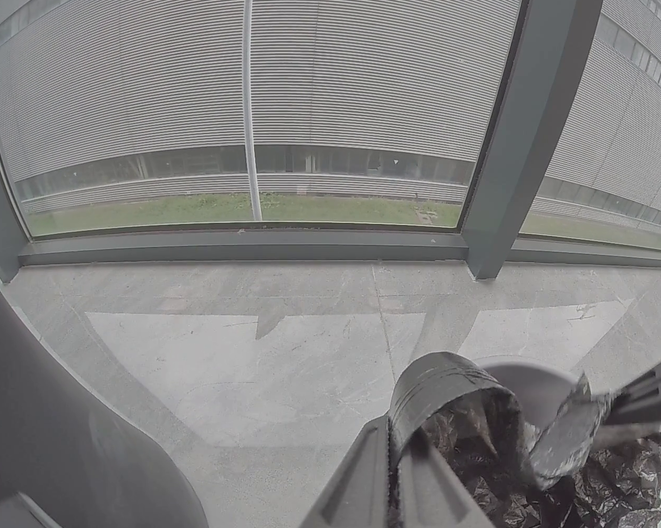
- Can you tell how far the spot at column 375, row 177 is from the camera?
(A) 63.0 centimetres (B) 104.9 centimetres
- A
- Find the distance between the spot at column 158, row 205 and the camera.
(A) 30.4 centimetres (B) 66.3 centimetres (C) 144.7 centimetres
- B
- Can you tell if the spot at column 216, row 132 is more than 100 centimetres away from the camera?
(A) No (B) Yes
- A
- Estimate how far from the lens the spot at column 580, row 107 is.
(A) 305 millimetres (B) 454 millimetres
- B
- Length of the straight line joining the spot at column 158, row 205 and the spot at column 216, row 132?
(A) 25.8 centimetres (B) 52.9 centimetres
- A
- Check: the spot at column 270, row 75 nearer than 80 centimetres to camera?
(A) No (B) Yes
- B
